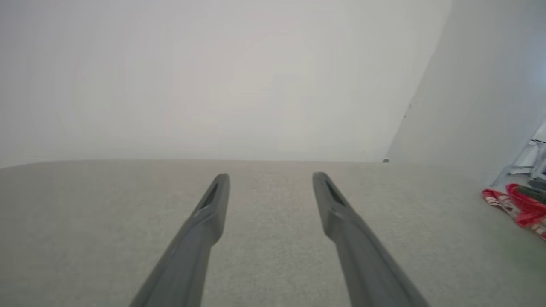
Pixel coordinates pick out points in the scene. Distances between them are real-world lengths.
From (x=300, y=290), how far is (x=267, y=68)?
1.519 feet

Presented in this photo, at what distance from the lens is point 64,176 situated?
12.40 inches

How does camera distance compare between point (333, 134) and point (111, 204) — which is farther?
point (333, 134)

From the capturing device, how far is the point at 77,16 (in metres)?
0.36

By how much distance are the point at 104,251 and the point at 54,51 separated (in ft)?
1.39

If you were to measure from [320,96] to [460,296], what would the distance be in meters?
0.49

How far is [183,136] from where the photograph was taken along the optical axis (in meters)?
0.55

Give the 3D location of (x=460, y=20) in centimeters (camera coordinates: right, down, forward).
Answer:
(50.7, -34.1, 53.6)

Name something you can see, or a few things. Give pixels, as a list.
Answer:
- garment (518, 204)

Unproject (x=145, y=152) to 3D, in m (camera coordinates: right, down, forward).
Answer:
(-0.326, 0.013, 0.532)

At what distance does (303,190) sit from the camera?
13.57 inches

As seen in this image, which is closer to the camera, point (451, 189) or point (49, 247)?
point (49, 247)

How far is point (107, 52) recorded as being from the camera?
1.372 ft

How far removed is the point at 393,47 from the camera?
56.6 centimetres

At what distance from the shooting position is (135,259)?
8.13 inches

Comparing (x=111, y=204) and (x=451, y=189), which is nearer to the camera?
(x=111, y=204)

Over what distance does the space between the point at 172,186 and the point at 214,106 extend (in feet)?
0.88

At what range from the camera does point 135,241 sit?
0.22m
